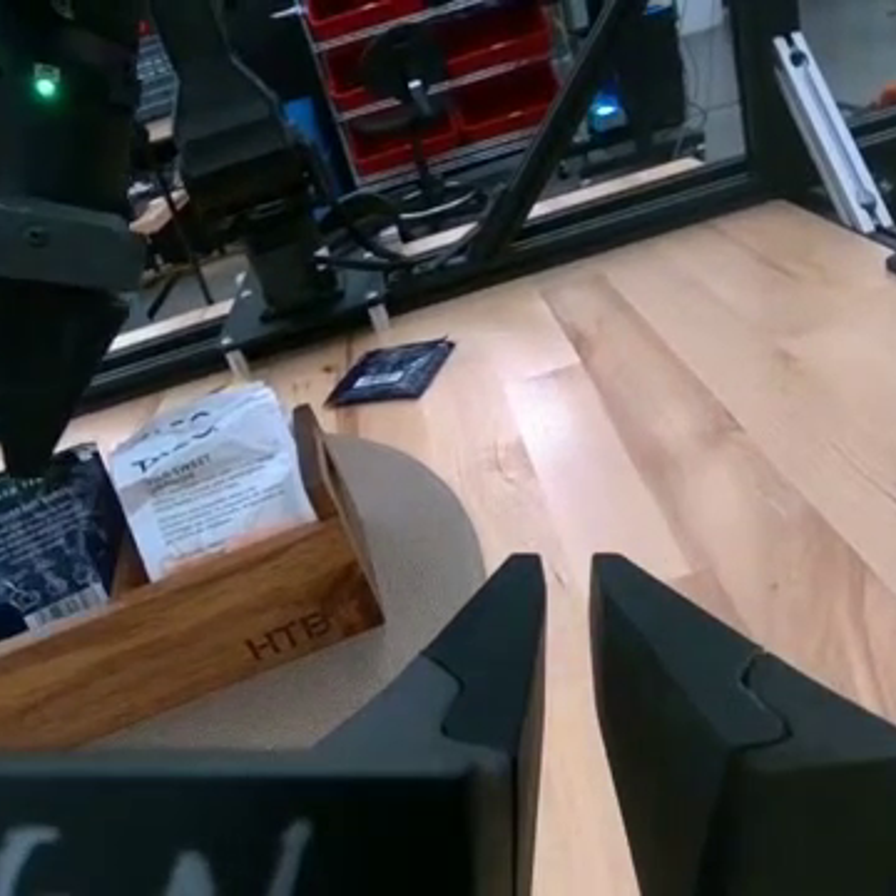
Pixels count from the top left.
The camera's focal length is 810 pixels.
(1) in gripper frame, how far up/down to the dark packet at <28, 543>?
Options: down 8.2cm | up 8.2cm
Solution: down 8.2cm
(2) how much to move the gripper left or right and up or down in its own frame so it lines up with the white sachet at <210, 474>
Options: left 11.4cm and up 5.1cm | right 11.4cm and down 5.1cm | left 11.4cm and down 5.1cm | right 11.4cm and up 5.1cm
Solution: left 11.4cm and down 5.1cm
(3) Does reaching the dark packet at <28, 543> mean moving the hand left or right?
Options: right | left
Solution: left
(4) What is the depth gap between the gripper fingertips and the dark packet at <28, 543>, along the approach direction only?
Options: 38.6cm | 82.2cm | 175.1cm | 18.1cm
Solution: 18.1cm
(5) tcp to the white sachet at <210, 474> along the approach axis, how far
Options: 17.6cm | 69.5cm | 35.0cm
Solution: 17.6cm
